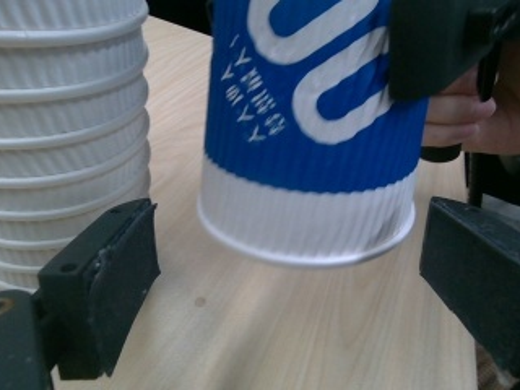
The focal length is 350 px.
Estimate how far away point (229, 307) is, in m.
0.194
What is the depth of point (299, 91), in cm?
8.2
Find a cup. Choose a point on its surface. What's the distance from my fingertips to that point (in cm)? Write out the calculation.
Where the fingertips would meet: at (285, 218), depth ≈ 11.4 cm
Cup: at (314, 138), depth ≈ 8.5 cm
Ahead = object depth − fingertip depth = 8.5 − 11.4 = -2.9 cm
Right of the fingertips ≈ 0.5 cm
Down from the fingertips ≈ -2.1 cm
Straight-line distance = √(ahead² + right² + down²) = √((-2.9)² + 0.5² + (-2.1)²) = 3.6 cm
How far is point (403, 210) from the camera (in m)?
0.089
